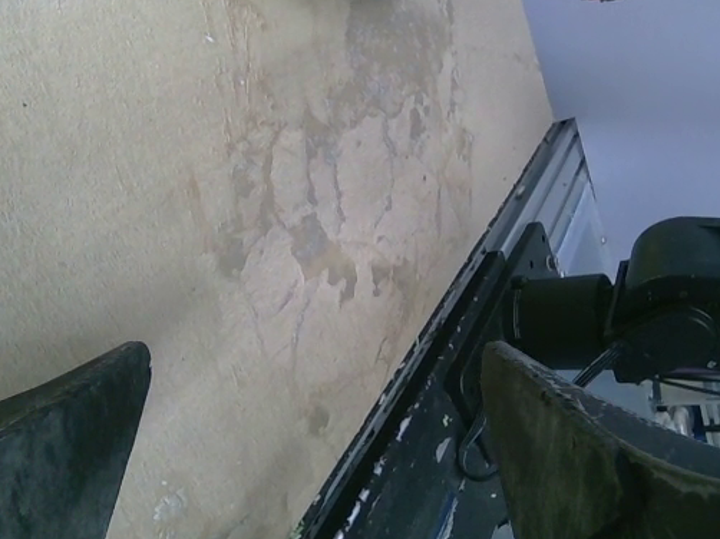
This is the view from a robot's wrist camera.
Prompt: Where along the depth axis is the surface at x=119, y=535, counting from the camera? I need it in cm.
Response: The camera is 16.2 centimeters from the surface at x=119, y=535.

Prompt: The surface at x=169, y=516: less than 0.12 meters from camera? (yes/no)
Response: No.

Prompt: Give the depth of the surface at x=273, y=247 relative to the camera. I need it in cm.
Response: That's 22.6 centimeters.

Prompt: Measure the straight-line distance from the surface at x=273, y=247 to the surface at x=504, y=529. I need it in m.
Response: Approximately 0.245 meters.

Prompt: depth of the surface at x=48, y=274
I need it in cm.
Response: Close to 15.2 centimeters.

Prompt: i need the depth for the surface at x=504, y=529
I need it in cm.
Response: Estimated at 34.9 centimeters.

